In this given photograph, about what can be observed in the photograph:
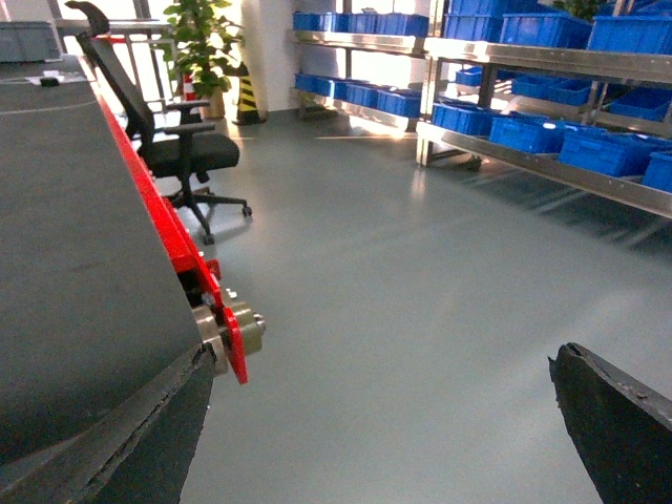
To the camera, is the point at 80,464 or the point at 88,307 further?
the point at 88,307

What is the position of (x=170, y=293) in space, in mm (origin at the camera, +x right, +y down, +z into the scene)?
(-207, 38, 504)

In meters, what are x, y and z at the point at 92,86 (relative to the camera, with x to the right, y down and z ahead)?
(-1.044, -0.733, 1.750)

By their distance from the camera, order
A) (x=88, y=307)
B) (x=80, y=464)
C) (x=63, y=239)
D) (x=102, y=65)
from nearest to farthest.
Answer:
1. (x=80, y=464)
2. (x=88, y=307)
3. (x=63, y=239)
4. (x=102, y=65)

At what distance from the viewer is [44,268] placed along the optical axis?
0.547 m

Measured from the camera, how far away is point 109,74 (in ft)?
6.059

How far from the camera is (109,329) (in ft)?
1.469

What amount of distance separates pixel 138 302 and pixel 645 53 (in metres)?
2.344

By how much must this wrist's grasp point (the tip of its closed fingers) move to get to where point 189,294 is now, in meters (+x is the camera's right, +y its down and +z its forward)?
(-0.214, 0.021, 0.461)

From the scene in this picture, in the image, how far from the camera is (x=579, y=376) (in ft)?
0.297

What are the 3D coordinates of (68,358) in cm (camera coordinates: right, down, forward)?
(-26.8, 9.5, 41.1)

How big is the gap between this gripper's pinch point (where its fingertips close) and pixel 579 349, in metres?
0.048

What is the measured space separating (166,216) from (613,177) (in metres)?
2.207

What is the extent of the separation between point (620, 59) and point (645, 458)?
2434 millimetres

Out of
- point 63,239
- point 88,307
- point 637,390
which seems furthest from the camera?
point 63,239

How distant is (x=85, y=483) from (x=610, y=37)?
2.591 metres

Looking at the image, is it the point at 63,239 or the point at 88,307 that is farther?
the point at 63,239

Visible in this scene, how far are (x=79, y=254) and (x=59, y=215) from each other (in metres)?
0.167

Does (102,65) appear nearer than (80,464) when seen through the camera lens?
No

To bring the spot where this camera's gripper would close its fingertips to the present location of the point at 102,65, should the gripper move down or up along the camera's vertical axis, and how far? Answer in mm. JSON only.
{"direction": "up", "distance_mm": 878}

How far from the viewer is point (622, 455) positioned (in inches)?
3.13

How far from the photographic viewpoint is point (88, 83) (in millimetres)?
1826

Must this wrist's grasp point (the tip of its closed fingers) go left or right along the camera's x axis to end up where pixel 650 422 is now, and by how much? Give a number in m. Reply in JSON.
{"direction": "right", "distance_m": 0.045}

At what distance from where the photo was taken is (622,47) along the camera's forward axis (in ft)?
6.472

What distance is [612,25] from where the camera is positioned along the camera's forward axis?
198.8 centimetres

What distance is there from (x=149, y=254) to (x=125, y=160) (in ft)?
1.574

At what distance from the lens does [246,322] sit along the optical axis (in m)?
0.486
